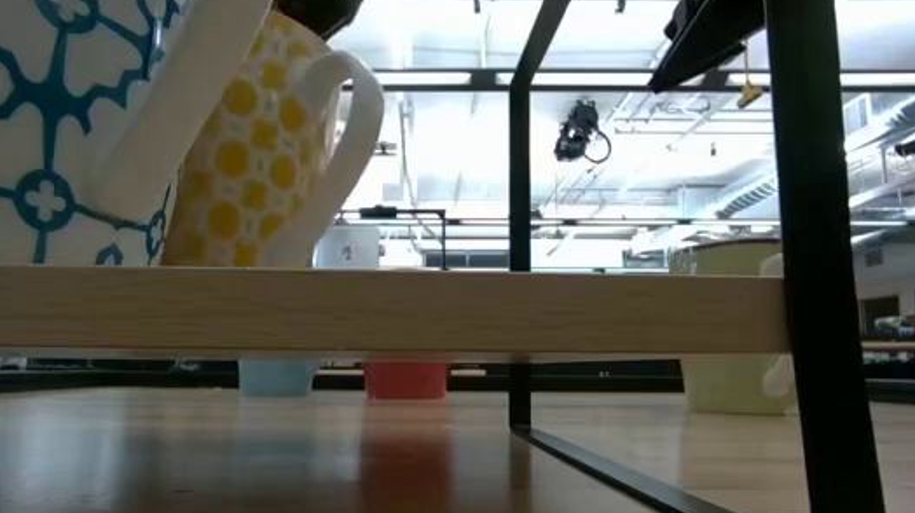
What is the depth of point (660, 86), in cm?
41.0
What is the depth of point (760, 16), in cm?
35.6
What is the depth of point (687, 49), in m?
0.371
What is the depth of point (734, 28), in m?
0.361
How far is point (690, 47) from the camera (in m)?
0.370
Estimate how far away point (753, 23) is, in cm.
35.8
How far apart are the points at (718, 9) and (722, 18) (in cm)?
0.6
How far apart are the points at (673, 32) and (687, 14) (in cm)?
6.6
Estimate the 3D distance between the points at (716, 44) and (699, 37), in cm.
1.2
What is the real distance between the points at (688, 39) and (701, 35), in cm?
0.7
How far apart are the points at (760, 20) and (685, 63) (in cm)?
4.7
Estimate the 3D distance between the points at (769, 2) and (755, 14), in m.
0.010
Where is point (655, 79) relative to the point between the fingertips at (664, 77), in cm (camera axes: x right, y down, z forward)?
0.0, -0.5, 1.5
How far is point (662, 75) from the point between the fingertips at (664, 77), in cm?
1.7
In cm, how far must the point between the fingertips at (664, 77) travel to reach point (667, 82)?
1.8
